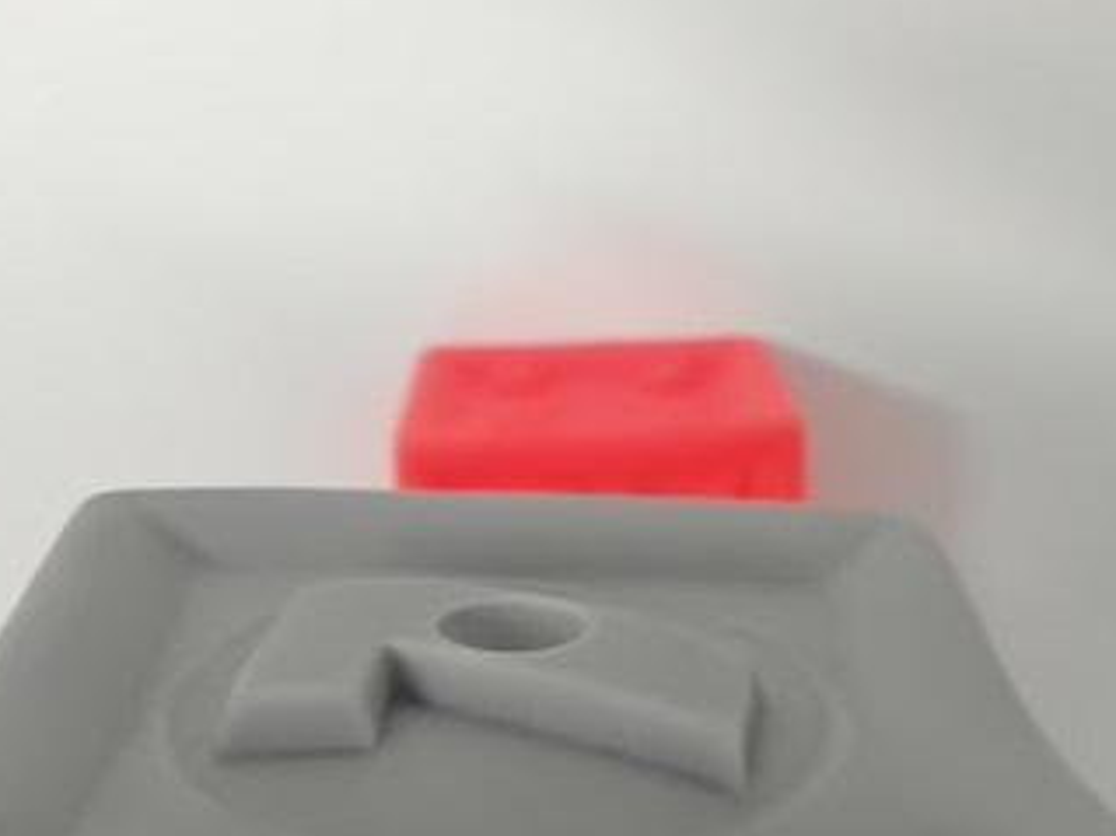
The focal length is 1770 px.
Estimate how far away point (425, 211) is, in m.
0.271
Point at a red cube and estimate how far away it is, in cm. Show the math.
Location: (694, 421)
Endpoints: (404, 418), (799, 418)
Size in the image = 799 - 404 = 395 px
True size ≈ 5.3 cm
Distance from the camera = focal length · true size / size in the image = 1770 · 5.3 / 395 = 23.7 cm
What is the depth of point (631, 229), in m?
0.272
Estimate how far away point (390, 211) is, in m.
0.271
